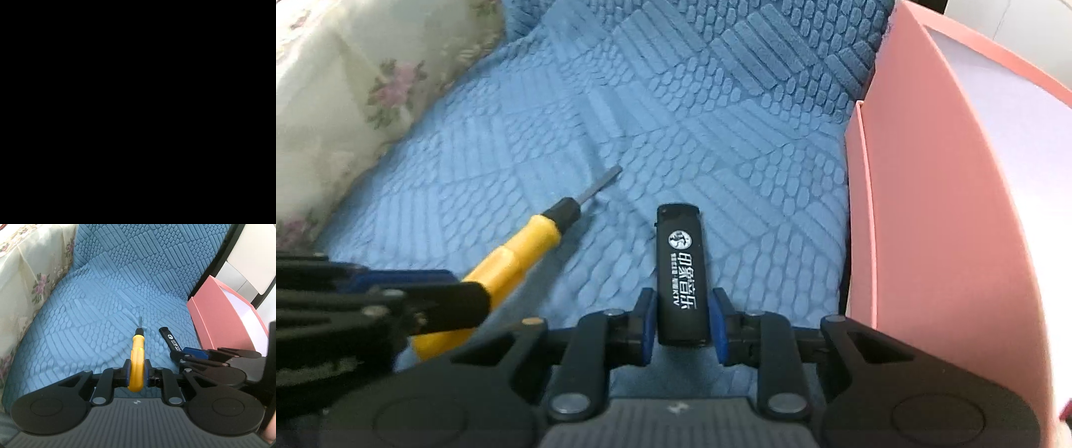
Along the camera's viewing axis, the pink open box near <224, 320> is 0.24 metres out.
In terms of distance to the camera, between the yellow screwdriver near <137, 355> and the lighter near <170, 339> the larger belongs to the lighter.
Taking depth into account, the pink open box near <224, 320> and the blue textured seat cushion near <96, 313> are 0.28 metres apart.
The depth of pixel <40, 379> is 0.14 metres.
